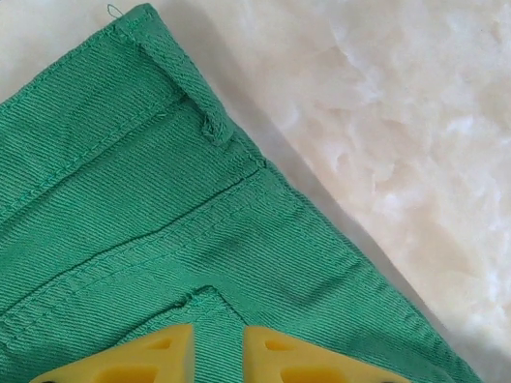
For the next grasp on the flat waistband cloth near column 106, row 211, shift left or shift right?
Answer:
left
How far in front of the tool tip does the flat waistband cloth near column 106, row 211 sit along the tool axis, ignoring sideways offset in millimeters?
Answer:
approximately 66 mm
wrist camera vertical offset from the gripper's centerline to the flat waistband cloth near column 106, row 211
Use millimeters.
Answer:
3 mm up
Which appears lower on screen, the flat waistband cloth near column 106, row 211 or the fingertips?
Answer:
the fingertips
